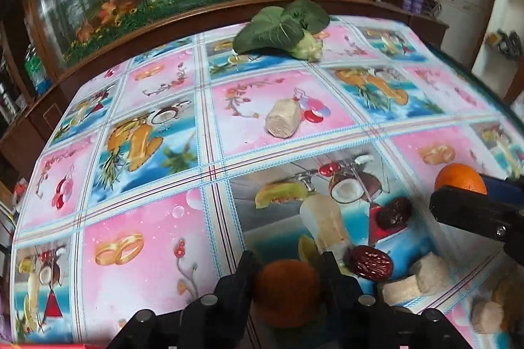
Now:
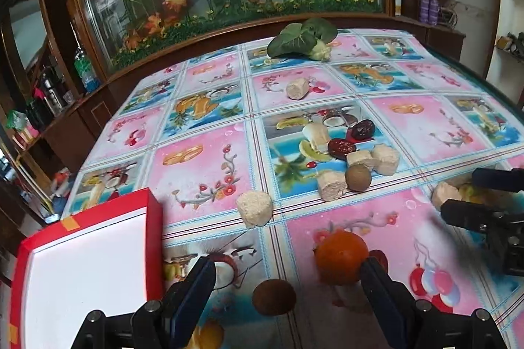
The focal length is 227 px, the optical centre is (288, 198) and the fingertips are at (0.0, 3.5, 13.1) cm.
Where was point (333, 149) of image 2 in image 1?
[358, 265]
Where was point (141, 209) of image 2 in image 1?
out of view
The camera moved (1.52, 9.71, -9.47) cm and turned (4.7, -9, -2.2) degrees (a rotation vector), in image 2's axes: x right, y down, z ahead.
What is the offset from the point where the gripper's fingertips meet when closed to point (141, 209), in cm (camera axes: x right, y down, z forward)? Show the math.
In image 1: out of view, so can't triangulate
Estimated depth ~ 18.8 cm
Right of the camera ~ -14.3 cm
Down from the camera ~ 1.1 cm
Offset = (right, down, depth) - fingertips = (-14.3, 1.1, 18.8) - (0.0, 3.5, 13.1) = (-14.3, -2.4, 5.7) cm
Is that point where the fingertips would close? no
